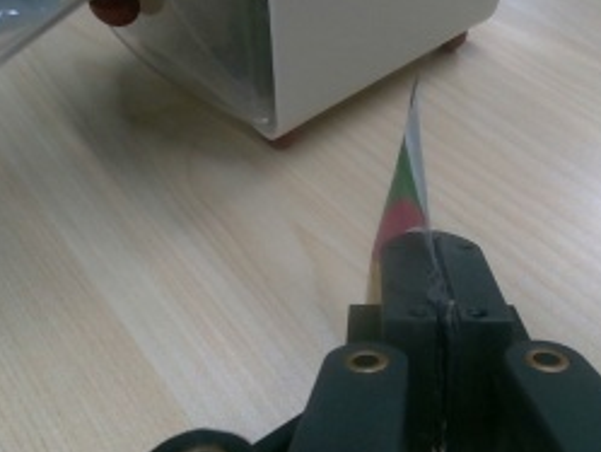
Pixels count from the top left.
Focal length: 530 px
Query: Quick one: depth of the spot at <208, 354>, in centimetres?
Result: 17.0
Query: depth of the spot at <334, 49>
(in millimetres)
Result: 201
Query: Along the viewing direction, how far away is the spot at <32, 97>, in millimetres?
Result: 258
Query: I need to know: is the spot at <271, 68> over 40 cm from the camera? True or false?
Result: false
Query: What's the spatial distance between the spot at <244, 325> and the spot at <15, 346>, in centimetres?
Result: 6.9
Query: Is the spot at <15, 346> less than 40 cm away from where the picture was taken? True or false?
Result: true
